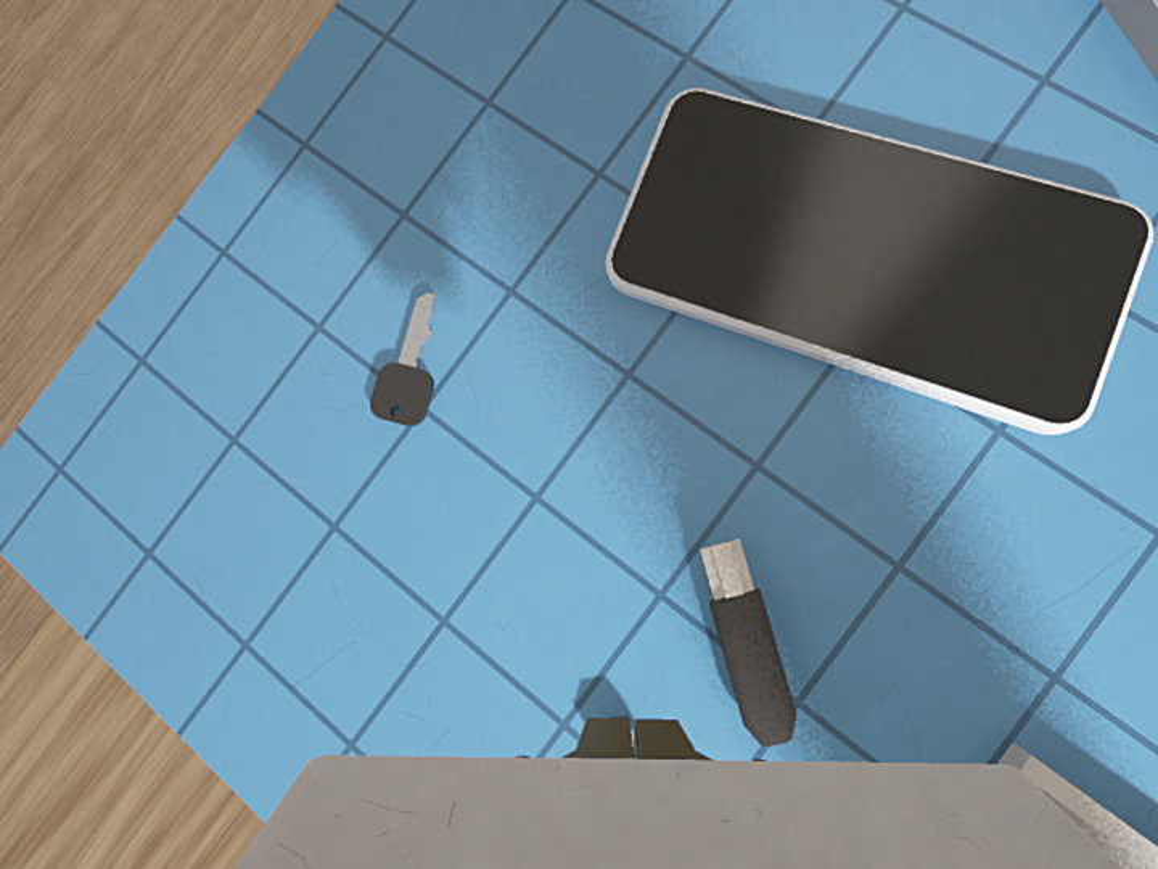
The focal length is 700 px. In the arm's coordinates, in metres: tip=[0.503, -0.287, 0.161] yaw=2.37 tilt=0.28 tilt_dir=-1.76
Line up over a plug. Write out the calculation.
Plug: pixel (748, 646)
Where the gripper would land: (652, 678)
Error right in the picture ≈ 0.027 m
Error up in the picture ≈ 0.012 m
Picture right, in the arm's axes = (cos(yaw), sin(yaw)) = (cos(2.37), sin(2.37)) = (-0.717, 0.697)
Picture up, in the arm's axes = (-sin(yaw), cos(yaw)) = (-0.697, -0.717)
Move = error right × picture right + error up × picture up = 0.027 × (-0.717, 0.697) + 0.012 × (-0.697, -0.717) = (-0.028, 0.010) m
New position = tip + move = (0.503, -0.287) + (-0.028, 0.010) = (0.475, -0.277) m
Length of the move = √((-0.028)² + 0.010²) = 0.030 m
Lined up already (within 0.02 m)? 0.030 ≥ 0.02, so no
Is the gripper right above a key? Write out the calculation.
Key: pixel (407, 374)
Where the gripper would land: (652, 678)
Error right in the picture ≈ -0.081 m
Error up in the picture ≈ 0.094 m
Picture right, in the arm's axes = (cos(yaw), sin(yaw)) = (cos(2.37), sin(2.37)) = (-0.717, 0.697)
Picture up, in the arm's axes = (-sin(yaw), cos(yaw)) = (-0.697, -0.717)
Move = error right × picture right + error up × picture up = -0.081 × (-0.717, 0.697) + 0.094 × (-0.697, -0.717) = (-0.007, -0.124) m
New position = tip + move = (0.503, -0.287) + (-0.007, -0.124) = (0.496, -0.411) m
Length of the move = √((-0.007)² + (-0.124)²) = 0.124 m
Lined up (within 0.02 m)? 0.124 ≥ 0.02, so no
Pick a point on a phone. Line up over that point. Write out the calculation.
Phone: pixel (883, 258)
Where the gripper would land: (652, 678)
Error right in the picture ≈ 0.069 m
Error up in the picture ≈ 0.124 m
Picture right, in the arm's axes = (cos(yaw), sin(yaw)) = (cos(2.37), sin(2.37)) = (-0.717, 0.697)
Picture up, in the arm's axes = (-sin(yaw), cos(yaw)) = (-0.697, -0.717)
Move = error right × picture right + error up × picture up = 0.069 × (-0.717, 0.697) + 0.124 × (-0.697, -0.717) = (-0.136, -0.041) m
New position = tip + move = (0.503, -0.287) + (-0.136, -0.041) = (0.367, -0.328) m
Length of the move = √((-0.136)² + (-0.041)²) = 0.142 m
Lined up already (within 0.02 m)? 0.142 ≥ 0.02, so no
